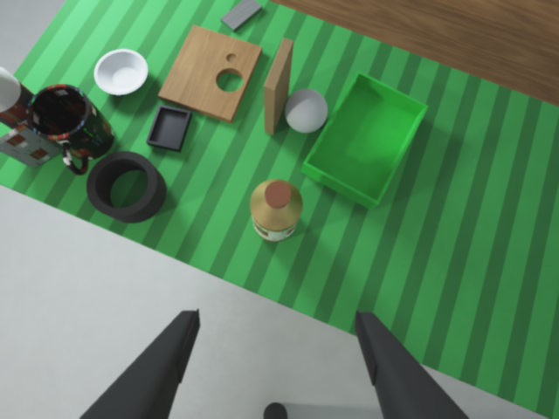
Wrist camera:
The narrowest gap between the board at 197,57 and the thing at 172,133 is 7 millimeters.
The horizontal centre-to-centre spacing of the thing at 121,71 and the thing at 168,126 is 125 millimeters.
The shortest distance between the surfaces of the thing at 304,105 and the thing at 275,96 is 8 millimeters.
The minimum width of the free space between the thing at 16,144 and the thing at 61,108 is 5 millimeters.
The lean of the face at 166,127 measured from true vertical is 90 degrees.
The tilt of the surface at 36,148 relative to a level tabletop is 90 degrees.
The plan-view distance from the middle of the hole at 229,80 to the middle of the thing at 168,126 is 132 millimeters.
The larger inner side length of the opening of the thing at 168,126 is 63 millimeters.
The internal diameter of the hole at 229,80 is 48 millimeters.
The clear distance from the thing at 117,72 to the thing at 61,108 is 36 millimeters.
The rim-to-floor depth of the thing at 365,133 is 32 millimeters.
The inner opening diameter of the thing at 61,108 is 78 millimeters.
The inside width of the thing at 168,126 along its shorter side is 47 millimeters.
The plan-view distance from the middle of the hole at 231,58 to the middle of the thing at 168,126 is 167 millimeters.
